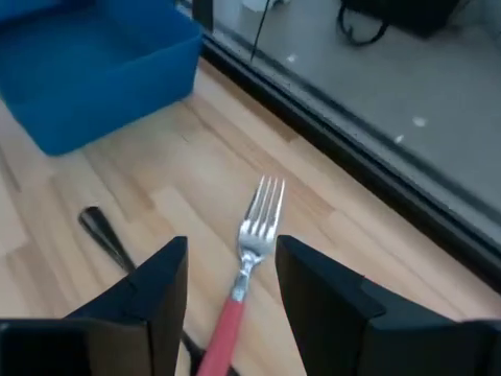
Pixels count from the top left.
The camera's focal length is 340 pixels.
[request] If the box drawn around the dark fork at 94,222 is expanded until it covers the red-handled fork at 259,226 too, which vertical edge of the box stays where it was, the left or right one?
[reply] Left.
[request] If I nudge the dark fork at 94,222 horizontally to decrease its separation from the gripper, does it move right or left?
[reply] Right.
